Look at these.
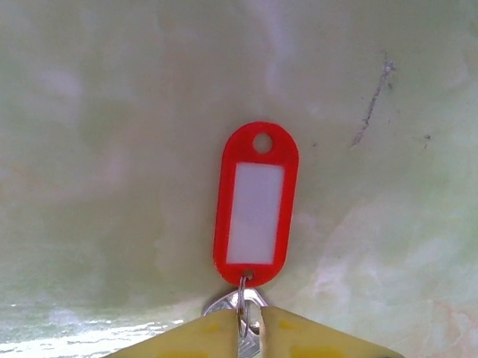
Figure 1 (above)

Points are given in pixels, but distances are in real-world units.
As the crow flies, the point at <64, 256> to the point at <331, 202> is 3 inches.
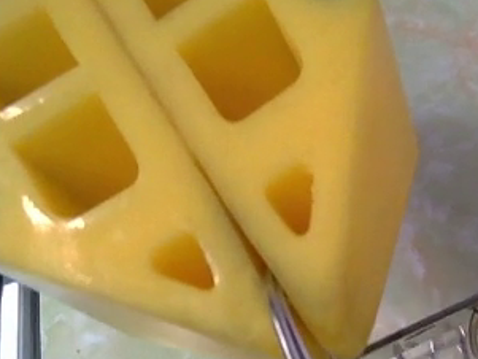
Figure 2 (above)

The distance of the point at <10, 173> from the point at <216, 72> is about 1 inch.
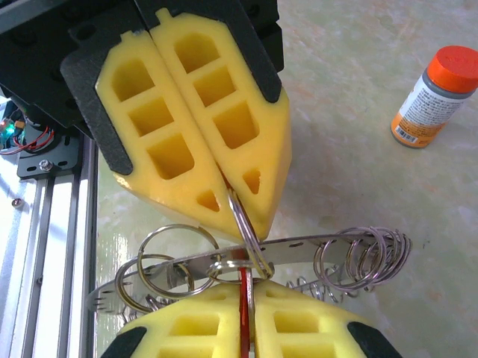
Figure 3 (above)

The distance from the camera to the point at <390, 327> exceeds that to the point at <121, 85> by 7 inches.
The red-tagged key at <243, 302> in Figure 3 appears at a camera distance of 3 inches.
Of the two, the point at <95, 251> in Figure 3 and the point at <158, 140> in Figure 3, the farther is the point at <95, 251> in Figure 3.
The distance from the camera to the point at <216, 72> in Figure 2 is 3 inches.
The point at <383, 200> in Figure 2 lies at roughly 3 inches from the camera.
